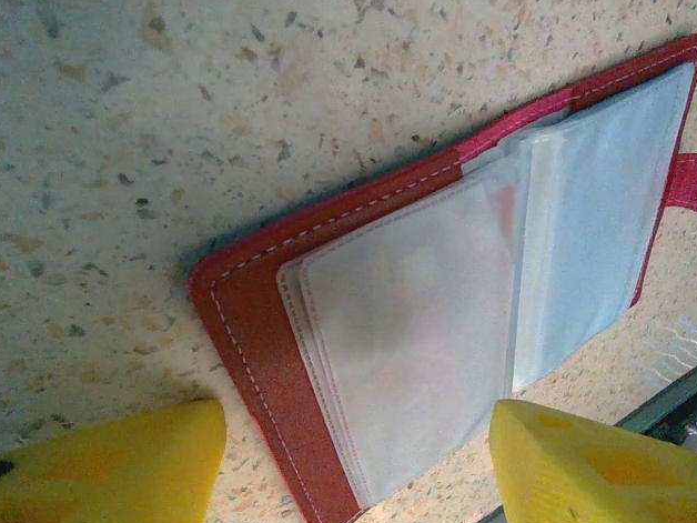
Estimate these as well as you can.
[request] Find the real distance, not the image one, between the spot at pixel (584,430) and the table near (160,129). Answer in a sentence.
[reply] The spot at pixel (584,430) and the table near (160,129) sit about 8.3 centimeters from each other.
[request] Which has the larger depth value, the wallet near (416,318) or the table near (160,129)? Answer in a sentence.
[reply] Of the wallet near (416,318) and the table near (160,129), the more remote from the camera is the wallet.
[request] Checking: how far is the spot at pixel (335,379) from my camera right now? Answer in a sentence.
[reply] The spot at pixel (335,379) appears at a camera distance of 9.5 centimeters.
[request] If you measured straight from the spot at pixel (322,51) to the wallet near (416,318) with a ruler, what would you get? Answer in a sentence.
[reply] As the crow flies, the spot at pixel (322,51) to the wallet near (416,318) is 5.9 centimeters.
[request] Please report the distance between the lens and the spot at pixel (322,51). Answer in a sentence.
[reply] The distance between the lens and the spot at pixel (322,51) is 7.0 centimeters.
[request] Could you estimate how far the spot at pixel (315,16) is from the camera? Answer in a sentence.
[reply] The spot at pixel (315,16) is at a depth of 6.7 centimeters.
